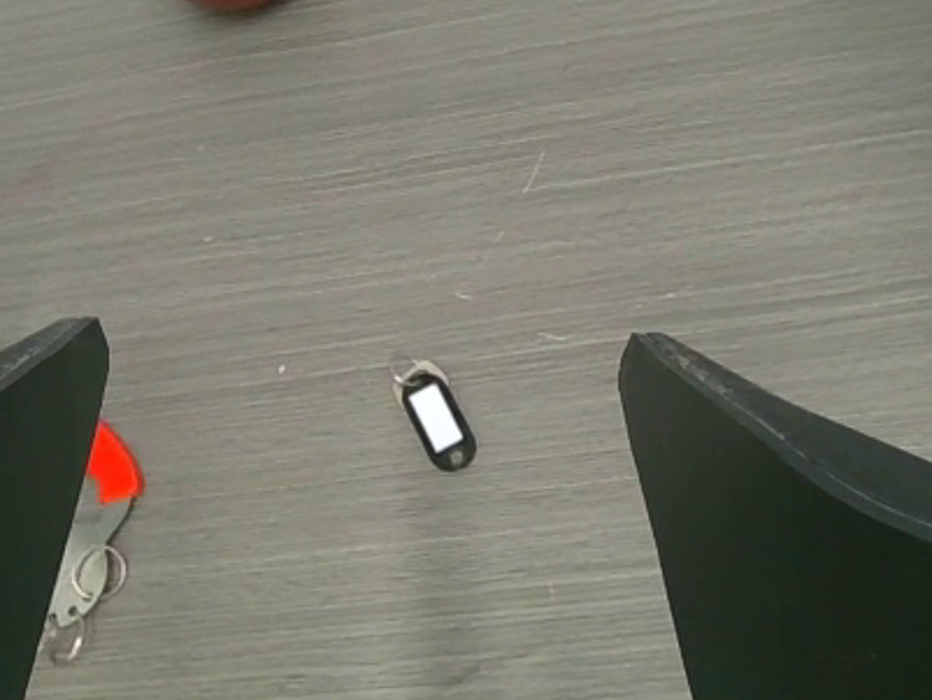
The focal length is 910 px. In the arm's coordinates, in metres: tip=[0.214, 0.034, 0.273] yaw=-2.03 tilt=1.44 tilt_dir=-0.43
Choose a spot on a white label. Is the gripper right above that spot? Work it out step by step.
White label: at (428, 403)
Spot straight below the gripper: (492, 625)
Offset right in the picture ≈ -0.023 m
Offset up in the picture ≈ 0.094 m
Picture right, in the arm's axes = (cos(yaw), sin(yaw)) = (cos(-2.03), sin(-2.03)) = (-0.443, -0.896)
Picture up, in the arm's axes = (-sin(yaw), cos(yaw)) = (0.896, -0.443)
Move = offset right × picture right + offset up × picture up = -0.023 × (-0.443, -0.896) + 0.094 × (0.896, -0.443) = (0.094, -0.021) m
New position = tip + move = (0.214, 0.034) + (0.094, -0.021) = (0.308, 0.013) m
Distance to move = √(0.094² + (-0.021)²) = 0.096 m
Lined up (within 0.02 m)? 0.096 ≥ 0.02, so no
